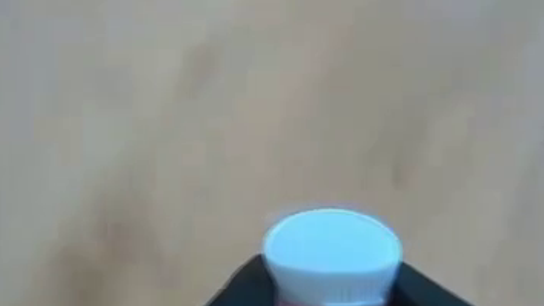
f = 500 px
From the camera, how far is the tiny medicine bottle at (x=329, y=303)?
It's about 0.088 metres away.
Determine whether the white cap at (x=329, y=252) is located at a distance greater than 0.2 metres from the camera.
nope
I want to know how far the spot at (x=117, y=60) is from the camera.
Close to 0.191 metres.
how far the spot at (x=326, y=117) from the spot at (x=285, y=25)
~0.042 metres
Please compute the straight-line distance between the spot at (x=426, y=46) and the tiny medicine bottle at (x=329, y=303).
roughly 0.158 metres
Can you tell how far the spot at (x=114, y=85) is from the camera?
Roughly 0.188 metres.
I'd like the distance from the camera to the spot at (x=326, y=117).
About 0.200 metres.
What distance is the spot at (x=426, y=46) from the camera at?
Roughly 0.217 metres from the viewpoint.
